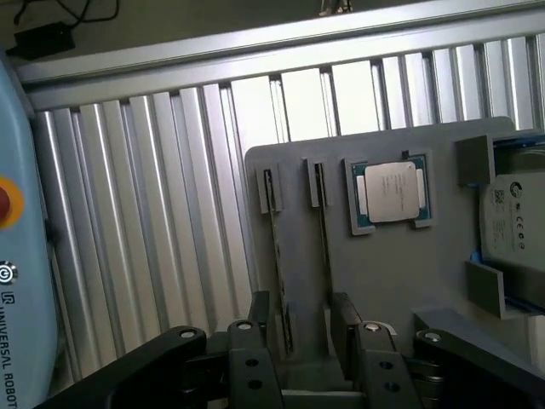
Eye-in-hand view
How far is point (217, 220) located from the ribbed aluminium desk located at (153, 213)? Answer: Around 2.0 in, point to point.
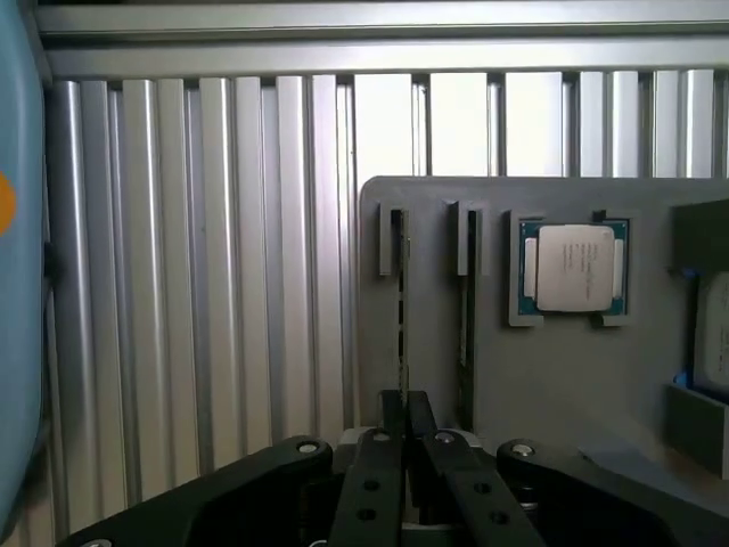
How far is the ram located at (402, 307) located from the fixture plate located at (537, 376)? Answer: Around 3.1 in, point to point.
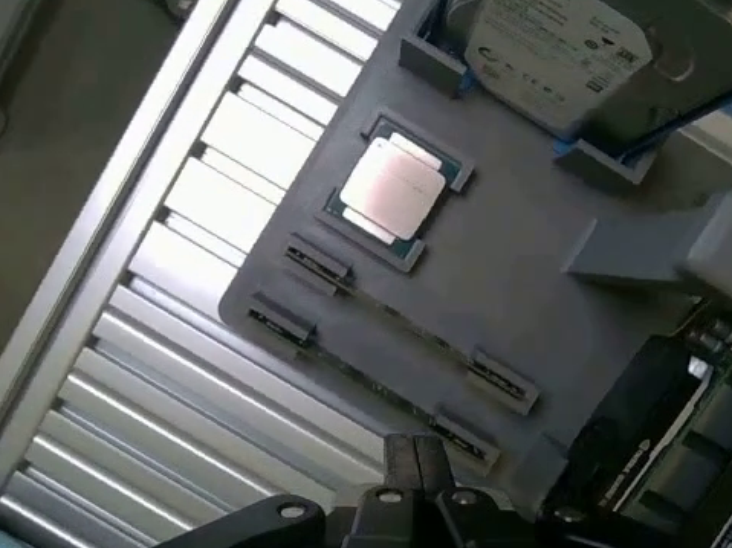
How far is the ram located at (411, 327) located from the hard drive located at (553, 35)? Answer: Around 6.0 in, point to point.
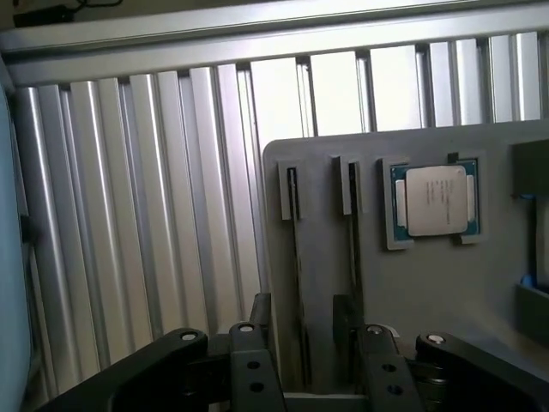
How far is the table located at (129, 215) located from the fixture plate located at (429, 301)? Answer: Around 8.3 in, point to point.
